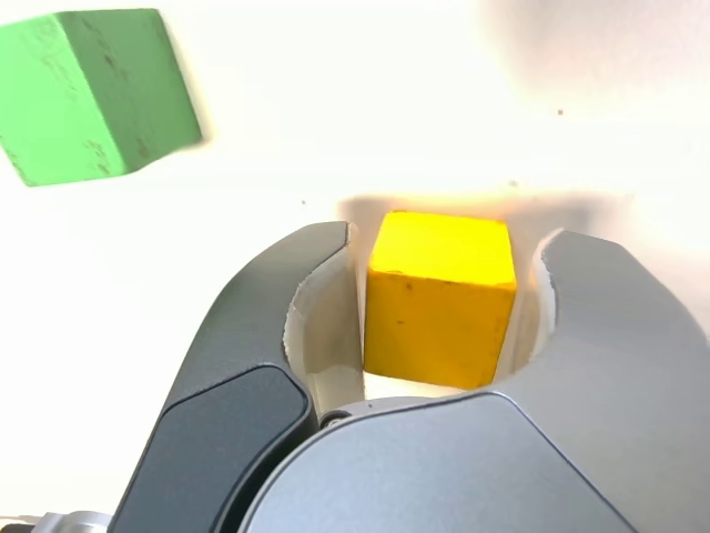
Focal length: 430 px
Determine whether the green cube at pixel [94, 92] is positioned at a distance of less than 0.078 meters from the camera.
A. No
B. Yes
A. No
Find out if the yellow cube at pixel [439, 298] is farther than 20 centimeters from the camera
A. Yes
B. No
B. No
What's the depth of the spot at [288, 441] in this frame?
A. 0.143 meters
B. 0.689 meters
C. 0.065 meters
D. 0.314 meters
C. 0.065 meters
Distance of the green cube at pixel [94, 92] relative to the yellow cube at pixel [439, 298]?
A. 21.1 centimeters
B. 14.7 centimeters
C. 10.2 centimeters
C. 10.2 centimeters
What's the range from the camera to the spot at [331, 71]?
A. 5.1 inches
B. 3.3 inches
A. 5.1 inches
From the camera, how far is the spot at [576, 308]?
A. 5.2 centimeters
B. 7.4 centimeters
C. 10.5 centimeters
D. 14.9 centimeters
B. 7.4 centimeters
